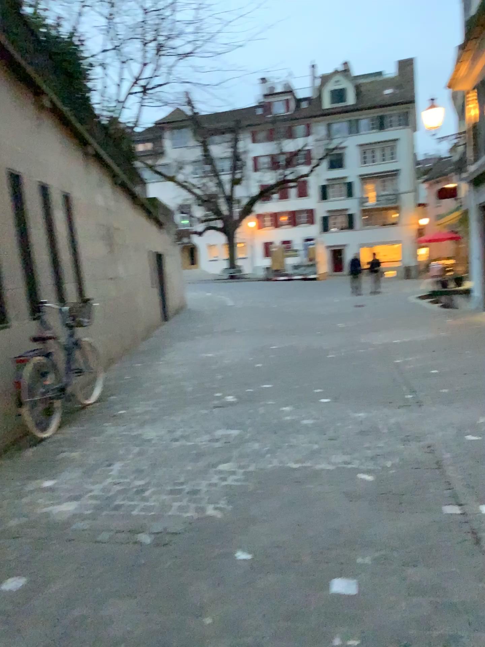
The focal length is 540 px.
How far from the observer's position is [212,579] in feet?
7.88

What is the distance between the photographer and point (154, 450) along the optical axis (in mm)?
4105

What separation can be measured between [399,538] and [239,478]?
115cm

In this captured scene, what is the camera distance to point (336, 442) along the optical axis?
415 centimetres

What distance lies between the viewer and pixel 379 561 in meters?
2.50

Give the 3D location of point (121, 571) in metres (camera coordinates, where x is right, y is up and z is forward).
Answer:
(-0.56, -1.18, 2.48)

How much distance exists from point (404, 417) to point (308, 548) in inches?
92.5

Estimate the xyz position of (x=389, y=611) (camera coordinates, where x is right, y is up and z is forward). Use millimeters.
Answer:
(590, -1180, 2145)

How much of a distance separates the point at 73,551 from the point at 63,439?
6.20 feet

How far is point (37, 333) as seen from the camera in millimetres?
4820

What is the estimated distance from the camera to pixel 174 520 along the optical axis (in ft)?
9.73

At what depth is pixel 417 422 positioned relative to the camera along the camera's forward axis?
4551 millimetres

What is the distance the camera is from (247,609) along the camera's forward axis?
2.18m

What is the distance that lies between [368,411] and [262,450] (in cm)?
130

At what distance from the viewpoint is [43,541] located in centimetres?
277

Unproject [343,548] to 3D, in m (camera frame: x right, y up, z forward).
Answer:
(0.50, -1.13, 2.62)
